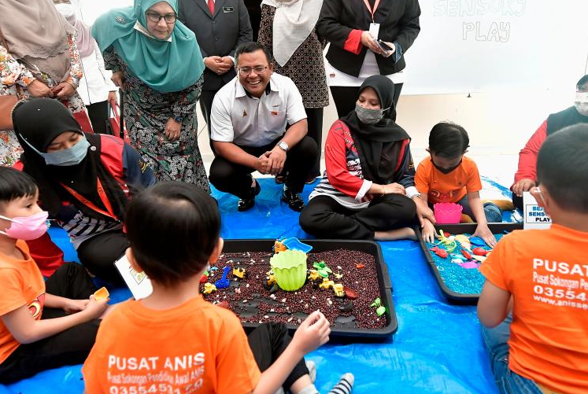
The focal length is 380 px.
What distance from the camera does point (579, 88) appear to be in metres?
2.06

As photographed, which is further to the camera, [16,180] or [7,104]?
[7,104]

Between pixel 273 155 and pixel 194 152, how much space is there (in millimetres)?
722

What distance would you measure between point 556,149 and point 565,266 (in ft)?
0.95

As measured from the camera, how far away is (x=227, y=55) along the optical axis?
3088mm

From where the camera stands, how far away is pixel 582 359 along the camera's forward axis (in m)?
1.00

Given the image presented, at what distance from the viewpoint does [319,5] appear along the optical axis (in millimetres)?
2964

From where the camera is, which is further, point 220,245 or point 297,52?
point 297,52

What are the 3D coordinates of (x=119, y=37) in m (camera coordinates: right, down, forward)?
(-1.14, -1.04, 2.39)

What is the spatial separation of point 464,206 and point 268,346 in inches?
67.8

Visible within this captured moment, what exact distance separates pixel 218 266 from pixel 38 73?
161 cm

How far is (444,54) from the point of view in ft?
12.4

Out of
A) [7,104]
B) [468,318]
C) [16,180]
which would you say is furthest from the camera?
[7,104]

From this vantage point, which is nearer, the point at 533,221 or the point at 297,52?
the point at 533,221

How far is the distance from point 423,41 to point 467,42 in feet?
1.34

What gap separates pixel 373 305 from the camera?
1.66 m

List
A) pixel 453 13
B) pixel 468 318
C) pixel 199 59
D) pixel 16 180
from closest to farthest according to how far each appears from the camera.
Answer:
1. pixel 16 180
2. pixel 468 318
3. pixel 199 59
4. pixel 453 13

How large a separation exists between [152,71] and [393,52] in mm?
1656

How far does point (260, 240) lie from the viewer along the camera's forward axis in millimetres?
2140

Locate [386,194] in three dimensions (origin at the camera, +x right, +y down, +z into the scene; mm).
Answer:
(551, -18, 2295)

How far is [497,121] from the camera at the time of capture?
4.22m

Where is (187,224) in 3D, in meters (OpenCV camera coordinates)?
(-0.21, 0.05, 0.75)

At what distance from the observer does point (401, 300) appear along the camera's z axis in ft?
5.85
